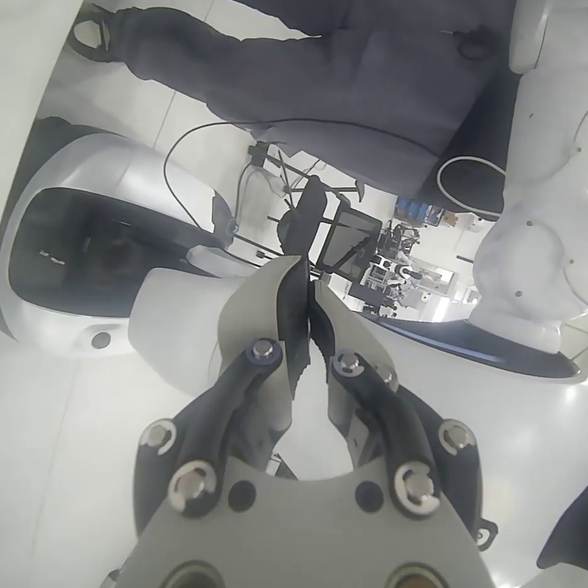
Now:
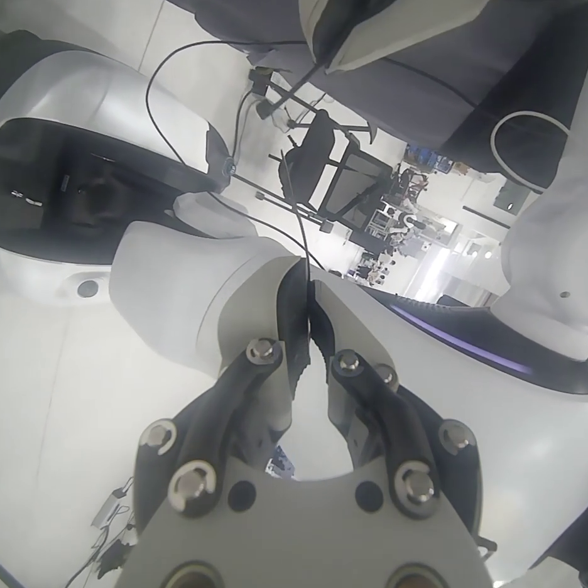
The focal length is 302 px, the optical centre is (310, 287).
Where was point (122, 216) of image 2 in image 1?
[136, 271]
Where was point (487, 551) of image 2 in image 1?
[486, 537]
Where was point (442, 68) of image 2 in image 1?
[406, 131]
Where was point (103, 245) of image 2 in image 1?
[117, 299]
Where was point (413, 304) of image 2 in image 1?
[403, 322]
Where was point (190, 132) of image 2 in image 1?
[200, 197]
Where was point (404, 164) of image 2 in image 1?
[395, 221]
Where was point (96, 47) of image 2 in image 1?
[118, 130]
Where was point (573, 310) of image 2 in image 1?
[530, 306]
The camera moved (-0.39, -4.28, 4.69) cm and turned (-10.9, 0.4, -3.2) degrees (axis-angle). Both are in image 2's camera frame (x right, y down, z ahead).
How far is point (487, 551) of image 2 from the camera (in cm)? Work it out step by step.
In image 1: (486, 537)
Lens distortion: too large to triangulate
Depth ~ 21.6 cm
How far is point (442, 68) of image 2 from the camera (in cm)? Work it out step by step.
In image 1: (406, 131)
Lens distortion: too large to triangulate
Depth ~ 37.6 cm
